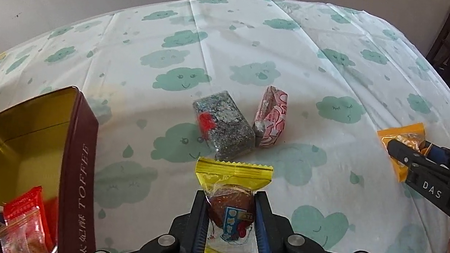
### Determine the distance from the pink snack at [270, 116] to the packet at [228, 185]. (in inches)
3.7 inches

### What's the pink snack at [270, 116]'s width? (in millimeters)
26 millimeters

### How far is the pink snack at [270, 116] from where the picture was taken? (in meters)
0.188 meters

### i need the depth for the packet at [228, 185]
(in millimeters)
112 millimeters

